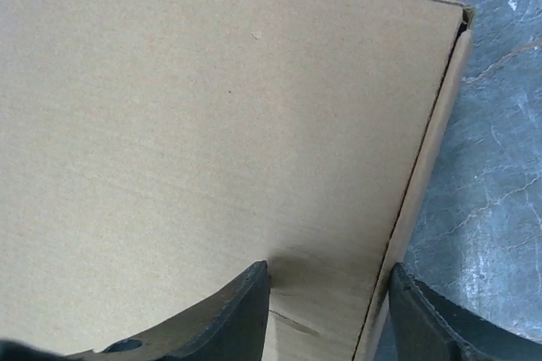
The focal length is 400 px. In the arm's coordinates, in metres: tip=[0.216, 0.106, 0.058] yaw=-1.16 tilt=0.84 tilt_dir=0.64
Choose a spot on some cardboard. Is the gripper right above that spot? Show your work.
Cardboard: at (180, 139)
Spot straight below the gripper: (326, 270)
Gap right in the image: about -0.056 m
Gap up in the image: about 0.049 m
Image right, in the arm's axes = (cos(yaw), sin(yaw)) = (cos(-1.16), sin(-1.16)) = (0.399, -0.917)
Image up, in the arm's axes = (-sin(yaw), cos(yaw)) = (0.917, 0.399)
Move = gap right * image right + gap up * image up = -0.056 * (0.399, -0.917) + 0.049 * (0.917, 0.399) = (0.023, 0.071) m
Target = tip + move = (0.216, 0.106) + (0.023, 0.071) = (0.239, 0.177) m
Distance to move = sqrt(0.023^2 + 0.071^2) = 0.075 m
Lined up (within 0.02 m)? 0.075 >= 0.02, so no
